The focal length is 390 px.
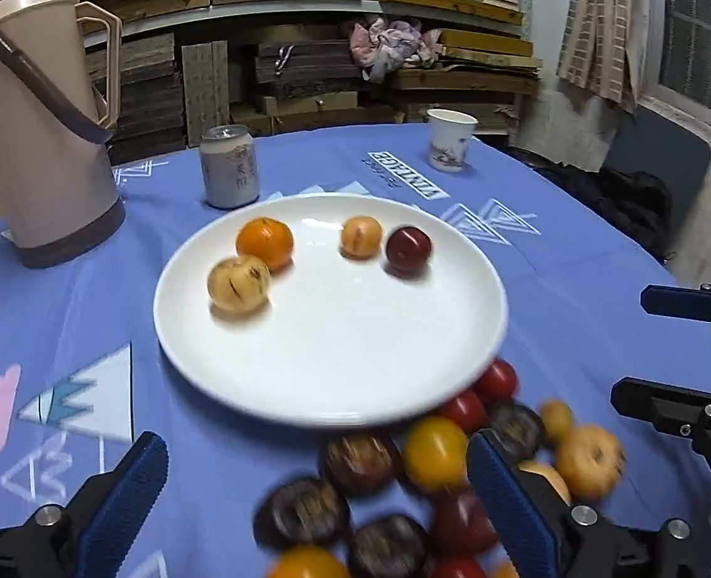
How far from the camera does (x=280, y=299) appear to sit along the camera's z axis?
0.298 metres

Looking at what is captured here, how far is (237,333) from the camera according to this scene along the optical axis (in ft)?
0.871

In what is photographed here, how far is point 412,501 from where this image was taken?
0.183 metres

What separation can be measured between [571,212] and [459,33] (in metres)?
1.217

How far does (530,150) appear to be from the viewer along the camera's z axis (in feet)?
5.590

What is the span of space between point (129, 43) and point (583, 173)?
162.6cm

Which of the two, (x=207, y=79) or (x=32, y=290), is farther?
(x=207, y=79)

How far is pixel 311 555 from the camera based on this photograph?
0.134 m

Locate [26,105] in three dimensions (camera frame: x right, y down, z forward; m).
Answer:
(-0.313, -0.195, 0.244)

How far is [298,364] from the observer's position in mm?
248

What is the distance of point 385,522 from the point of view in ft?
0.514

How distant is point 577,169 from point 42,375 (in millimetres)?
1567

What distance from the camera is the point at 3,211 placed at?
11.98 inches

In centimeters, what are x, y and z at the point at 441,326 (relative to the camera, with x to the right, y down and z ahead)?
(6.4, 2.7, 28.2)

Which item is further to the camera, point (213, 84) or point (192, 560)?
point (213, 84)

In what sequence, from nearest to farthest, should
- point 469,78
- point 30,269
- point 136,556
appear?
point 136,556, point 30,269, point 469,78

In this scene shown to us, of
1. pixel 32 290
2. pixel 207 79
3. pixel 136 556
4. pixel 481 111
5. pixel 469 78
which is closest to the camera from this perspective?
pixel 136 556

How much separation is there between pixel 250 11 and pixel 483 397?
4.473 ft

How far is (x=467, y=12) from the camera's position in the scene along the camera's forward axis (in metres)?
1.233

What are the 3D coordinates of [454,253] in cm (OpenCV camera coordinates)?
(8.6, -3.2, 33.1)

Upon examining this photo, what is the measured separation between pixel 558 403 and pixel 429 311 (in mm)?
122

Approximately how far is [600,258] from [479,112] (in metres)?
1.331
